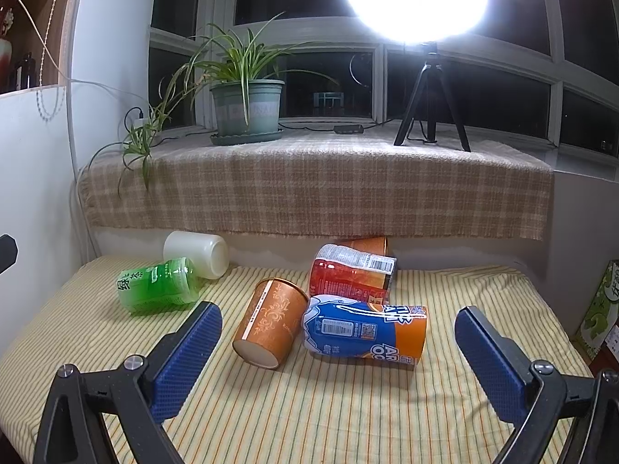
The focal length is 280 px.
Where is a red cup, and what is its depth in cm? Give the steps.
Pixel: (352, 274)
Opposite edges: (312, 269), (392, 278)
Size in pixels = √((392 − 312)² + (278 − 269)²) = 81 px
True size ≈ 9.5 cm
Distance = focal length × true size / size in pixels = 280 × 9.5 / 81 = 32.8 cm
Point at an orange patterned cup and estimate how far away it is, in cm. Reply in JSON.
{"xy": [269, 322], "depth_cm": 26.5}
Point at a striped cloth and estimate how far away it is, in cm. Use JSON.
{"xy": [334, 429], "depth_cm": 20.3}
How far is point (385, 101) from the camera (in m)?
1.055
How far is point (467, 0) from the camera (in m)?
0.340
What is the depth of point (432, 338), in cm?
30.8
